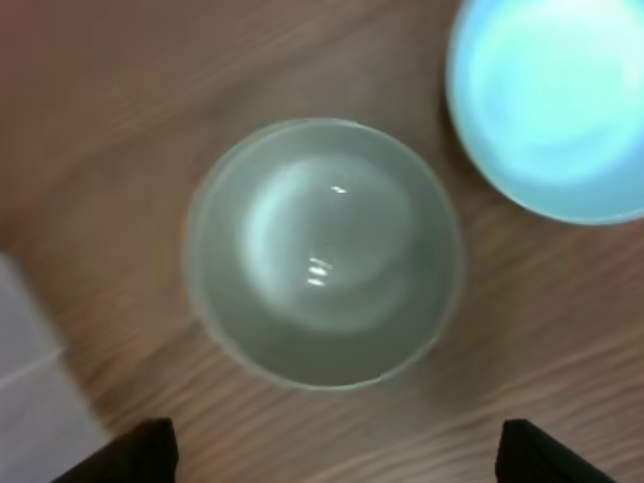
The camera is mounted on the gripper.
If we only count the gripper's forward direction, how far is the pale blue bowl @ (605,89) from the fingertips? Looks like 6.7 in.
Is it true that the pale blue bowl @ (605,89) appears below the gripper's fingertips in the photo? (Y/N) N.
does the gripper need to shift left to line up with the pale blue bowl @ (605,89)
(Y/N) N.
